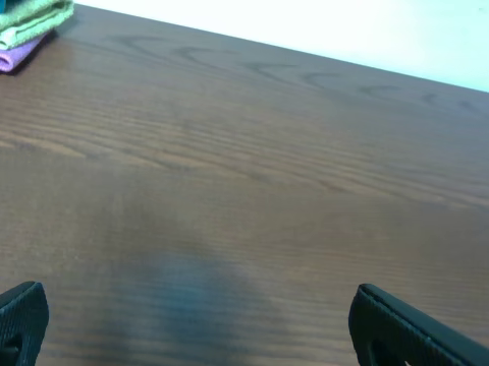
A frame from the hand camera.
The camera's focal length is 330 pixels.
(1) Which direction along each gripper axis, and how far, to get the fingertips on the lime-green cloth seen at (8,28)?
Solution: Left 204 millimeters, up 67 millimeters and forward 322 millimeters
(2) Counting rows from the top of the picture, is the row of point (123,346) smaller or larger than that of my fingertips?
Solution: Larger
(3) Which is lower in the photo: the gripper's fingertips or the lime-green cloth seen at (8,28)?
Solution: The gripper's fingertips
